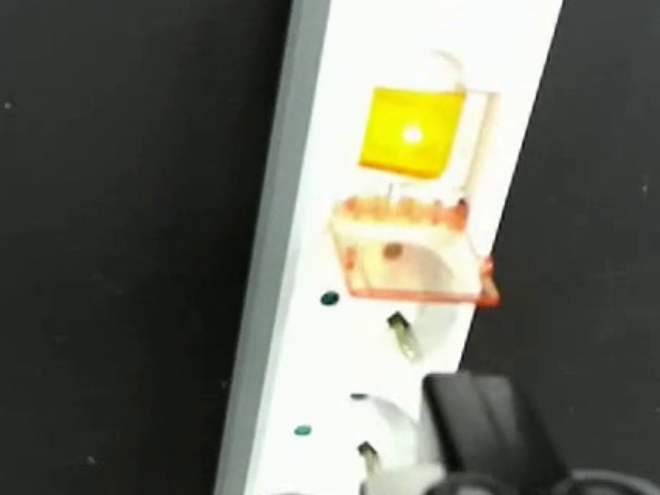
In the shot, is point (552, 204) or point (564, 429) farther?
point (564, 429)

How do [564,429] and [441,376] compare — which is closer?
[441,376]

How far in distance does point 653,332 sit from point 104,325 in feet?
0.536

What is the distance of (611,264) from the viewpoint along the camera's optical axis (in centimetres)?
33.1

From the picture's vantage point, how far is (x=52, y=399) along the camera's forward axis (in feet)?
1.030

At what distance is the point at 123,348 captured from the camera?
0.311 meters

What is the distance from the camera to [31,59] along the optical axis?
0.878 feet

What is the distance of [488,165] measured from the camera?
261 millimetres

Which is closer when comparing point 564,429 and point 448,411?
point 448,411

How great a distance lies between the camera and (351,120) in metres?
0.253

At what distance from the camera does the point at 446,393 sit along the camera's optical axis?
160mm

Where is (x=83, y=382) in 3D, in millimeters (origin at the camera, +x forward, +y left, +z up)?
(314, 69, -38)

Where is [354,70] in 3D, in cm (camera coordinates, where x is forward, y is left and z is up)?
(24.5, -0.5, 3.7)

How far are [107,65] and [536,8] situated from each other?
0.100 metres

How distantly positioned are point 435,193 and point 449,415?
0.390 ft

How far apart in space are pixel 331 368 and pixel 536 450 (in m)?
0.150

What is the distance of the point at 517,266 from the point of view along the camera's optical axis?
0.325 meters

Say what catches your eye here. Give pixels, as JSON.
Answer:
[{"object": "clear orange cover", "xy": [413, 267]}]
